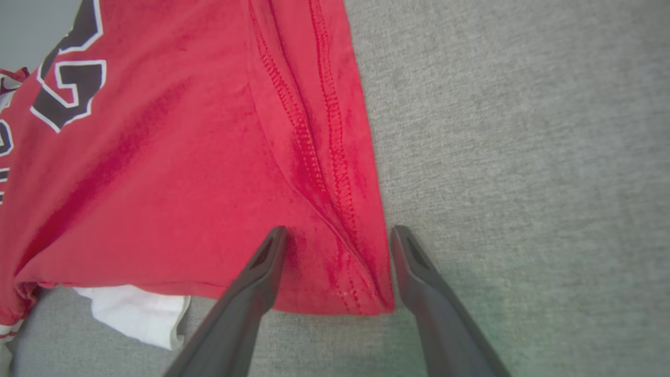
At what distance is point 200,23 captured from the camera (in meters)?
0.14

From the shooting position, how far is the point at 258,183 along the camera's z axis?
112 millimetres

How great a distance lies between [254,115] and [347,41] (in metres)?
0.05

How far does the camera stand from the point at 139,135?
0.13 meters

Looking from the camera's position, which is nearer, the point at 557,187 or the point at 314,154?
the point at 557,187

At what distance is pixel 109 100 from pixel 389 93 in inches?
5.77

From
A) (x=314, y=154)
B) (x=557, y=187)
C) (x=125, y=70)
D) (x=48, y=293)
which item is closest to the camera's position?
(x=557, y=187)

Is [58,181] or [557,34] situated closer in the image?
[557,34]

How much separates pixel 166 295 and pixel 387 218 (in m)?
0.11

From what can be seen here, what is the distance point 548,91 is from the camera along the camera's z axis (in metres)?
0.08

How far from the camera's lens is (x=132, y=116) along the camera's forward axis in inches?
5.03

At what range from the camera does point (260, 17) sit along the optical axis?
0.12 metres

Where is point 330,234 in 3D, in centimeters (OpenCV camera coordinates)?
(-0.2, 0.9, 9.6)

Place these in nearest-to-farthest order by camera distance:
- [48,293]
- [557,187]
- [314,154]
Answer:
[557,187] → [314,154] → [48,293]

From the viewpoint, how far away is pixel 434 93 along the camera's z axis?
0.311ft

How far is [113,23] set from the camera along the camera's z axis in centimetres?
14.5

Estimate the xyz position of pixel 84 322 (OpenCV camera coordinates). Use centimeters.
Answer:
(-13.9, 6.3, 13.6)

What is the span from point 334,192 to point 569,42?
9.5 centimetres

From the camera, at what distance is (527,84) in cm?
8.4

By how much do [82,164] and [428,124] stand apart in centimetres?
17.3

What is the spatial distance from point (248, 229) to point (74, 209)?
114mm

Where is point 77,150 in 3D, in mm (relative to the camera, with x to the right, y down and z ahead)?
(-142, -32, 136)

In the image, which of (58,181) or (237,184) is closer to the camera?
(237,184)
